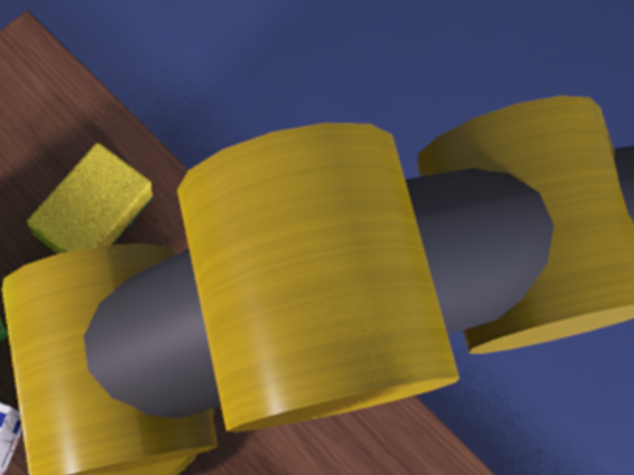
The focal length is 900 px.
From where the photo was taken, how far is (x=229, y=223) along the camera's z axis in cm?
37.0

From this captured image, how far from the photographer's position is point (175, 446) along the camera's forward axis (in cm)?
44.9

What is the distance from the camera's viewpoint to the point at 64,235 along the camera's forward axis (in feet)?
2.20

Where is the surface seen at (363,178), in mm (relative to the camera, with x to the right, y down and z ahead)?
(19, -24, 374)

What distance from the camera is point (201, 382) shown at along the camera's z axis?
41.3cm

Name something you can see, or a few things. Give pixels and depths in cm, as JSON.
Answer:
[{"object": "sponge", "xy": [91, 204], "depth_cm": 68.1}]

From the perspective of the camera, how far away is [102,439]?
436 mm

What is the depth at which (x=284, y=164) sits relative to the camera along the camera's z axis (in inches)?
14.39

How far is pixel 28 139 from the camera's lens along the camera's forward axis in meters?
0.73

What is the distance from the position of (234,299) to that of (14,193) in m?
0.41

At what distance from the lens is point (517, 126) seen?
462 millimetres

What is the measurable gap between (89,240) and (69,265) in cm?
21.9

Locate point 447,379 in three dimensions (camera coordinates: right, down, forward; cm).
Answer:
(5.3, 5.8, 37.2)
